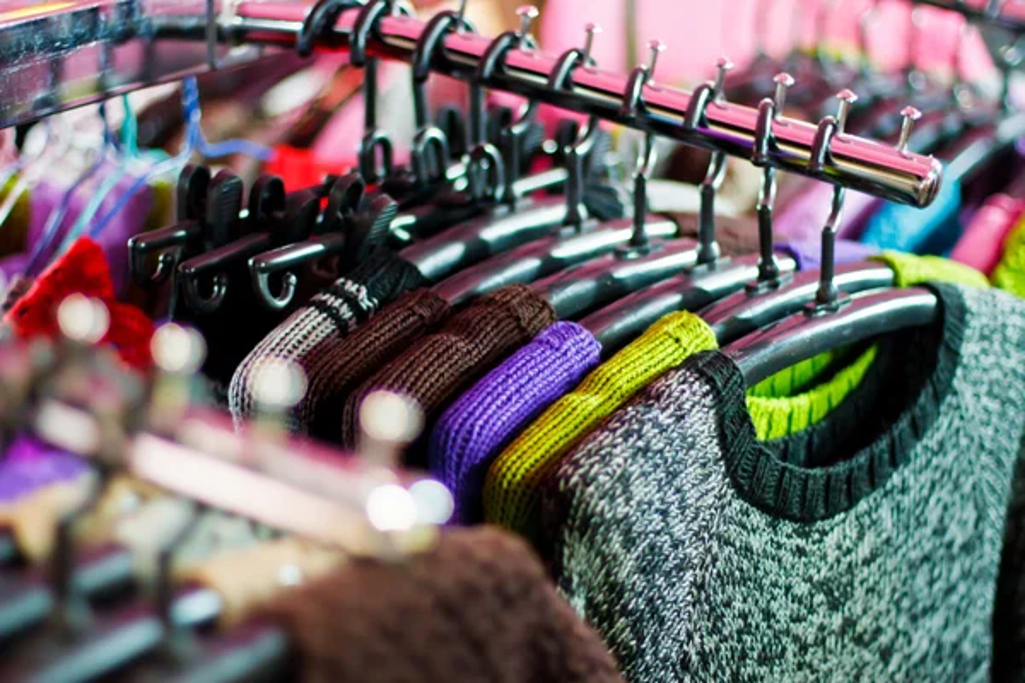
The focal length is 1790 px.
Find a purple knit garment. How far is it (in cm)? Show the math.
Location: (506, 408)
Endpoints: (441, 480), (579, 326)
Apparent size = √((579 − 441)² + (480 − 326)²) = 207 px
Real size ≈ 13.5 cm
Distance from the camera = focal length × real size / apparent size = 1790 × 13.5 / 207 = 116.7 cm
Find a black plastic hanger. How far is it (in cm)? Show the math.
Location: (574, 229)
Endpoints: (465, 301), (646, 69)
Apparent size = √((646 − 465)² + (301 − 69)²) = 294 px
Real size ≈ 22.5 cm
Distance from the camera = focal length × real size / apparent size = 1790 × 22.5 / 294 = 137.0 cm
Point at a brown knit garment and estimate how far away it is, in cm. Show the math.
Location: (455, 356)
Endpoints: (342, 431), (544, 299)
Apparent size = √((544 − 342)² + (431 − 299)²) = 241 px
Real size ≈ 16.2 cm
Distance from the camera = focal length × real size / apparent size = 1790 × 16.2 / 241 = 120.3 cm
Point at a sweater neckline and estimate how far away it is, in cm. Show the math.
Location: (849, 429)
Endpoints: (733, 484), (959, 354)
Apparent size = √((959 − 733)² + (484 − 354)²) = 261 px
Real size ≈ 19.9 cm
Distance from the camera = focal length × real size / apparent size = 1790 × 19.9 / 261 = 136.5 cm
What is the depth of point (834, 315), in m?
1.334
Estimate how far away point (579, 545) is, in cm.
110.0
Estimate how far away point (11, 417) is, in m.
0.873
